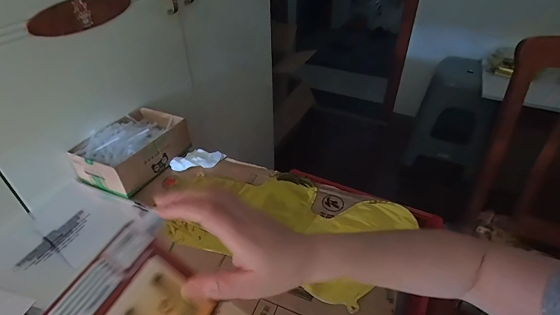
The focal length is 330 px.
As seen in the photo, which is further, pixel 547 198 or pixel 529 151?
pixel 529 151

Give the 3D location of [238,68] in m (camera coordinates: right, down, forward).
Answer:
(-0.164, -0.349, 1.276)

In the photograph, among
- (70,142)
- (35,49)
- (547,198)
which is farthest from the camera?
(547,198)

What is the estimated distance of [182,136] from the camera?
0.663 m

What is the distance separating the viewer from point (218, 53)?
1.234 m

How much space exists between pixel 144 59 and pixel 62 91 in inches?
8.55

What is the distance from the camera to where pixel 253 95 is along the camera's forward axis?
1.345 metres

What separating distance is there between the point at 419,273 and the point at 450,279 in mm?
31

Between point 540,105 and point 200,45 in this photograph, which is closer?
point 200,45

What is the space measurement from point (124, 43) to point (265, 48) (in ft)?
1.994

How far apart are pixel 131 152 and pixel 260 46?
793mm

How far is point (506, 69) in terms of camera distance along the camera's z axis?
1.785m

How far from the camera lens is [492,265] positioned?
32.9 cm

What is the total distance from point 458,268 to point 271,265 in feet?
0.691

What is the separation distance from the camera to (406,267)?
0.341 meters

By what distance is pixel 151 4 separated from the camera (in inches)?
27.63

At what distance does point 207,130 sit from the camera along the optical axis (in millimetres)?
1401

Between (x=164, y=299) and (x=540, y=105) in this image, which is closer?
(x=164, y=299)

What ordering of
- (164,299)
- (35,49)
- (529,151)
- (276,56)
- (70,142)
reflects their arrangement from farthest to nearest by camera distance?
(276,56) > (529,151) > (70,142) > (35,49) > (164,299)

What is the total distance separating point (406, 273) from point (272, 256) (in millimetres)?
166

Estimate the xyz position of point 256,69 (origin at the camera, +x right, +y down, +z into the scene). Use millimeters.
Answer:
(-94, -347, 1282)

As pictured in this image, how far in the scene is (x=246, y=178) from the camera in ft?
2.057

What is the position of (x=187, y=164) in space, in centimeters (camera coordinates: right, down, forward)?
(-18.1, 1.4, 63.4)
